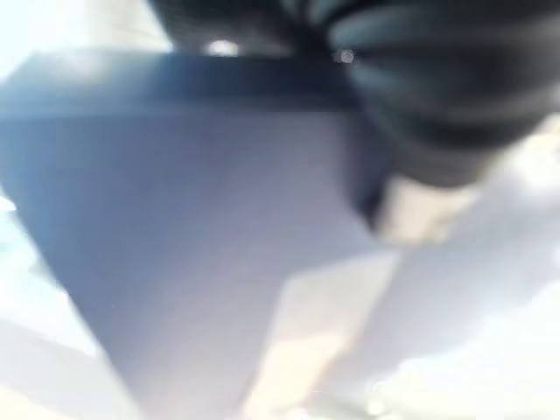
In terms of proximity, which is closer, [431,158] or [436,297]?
[431,158]

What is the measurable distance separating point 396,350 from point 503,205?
0.094m

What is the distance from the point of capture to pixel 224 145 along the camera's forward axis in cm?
6.9

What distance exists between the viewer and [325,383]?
0.160 metres

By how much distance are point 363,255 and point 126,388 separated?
0.118 m

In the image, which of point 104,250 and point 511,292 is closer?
point 104,250

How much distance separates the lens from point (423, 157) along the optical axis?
0.064 metres

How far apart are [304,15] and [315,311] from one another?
10.3cm

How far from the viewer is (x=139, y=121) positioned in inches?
2.49

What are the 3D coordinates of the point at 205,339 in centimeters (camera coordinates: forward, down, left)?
(11.5, 4.8, 3.4)

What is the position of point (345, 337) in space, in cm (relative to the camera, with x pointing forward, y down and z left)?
(13.6, 5.5, -2.9)

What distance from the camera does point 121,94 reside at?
6.2 centimetres

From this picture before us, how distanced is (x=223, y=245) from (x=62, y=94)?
0.054 metres

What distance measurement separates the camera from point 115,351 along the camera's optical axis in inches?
4.20

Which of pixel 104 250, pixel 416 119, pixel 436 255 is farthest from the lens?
pixel 436 255

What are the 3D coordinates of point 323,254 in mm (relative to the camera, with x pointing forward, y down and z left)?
(101, 11, -14)

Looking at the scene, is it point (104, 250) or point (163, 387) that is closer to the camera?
point (104, 250)

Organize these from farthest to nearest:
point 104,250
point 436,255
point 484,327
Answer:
point 484,327 → point 436,255 → point 104,250

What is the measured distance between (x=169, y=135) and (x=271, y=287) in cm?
6.5

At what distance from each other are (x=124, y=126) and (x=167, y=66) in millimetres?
18

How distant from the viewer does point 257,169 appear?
7.6 cm

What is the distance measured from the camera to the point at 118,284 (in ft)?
0.292

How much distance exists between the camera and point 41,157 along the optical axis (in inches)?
2.35
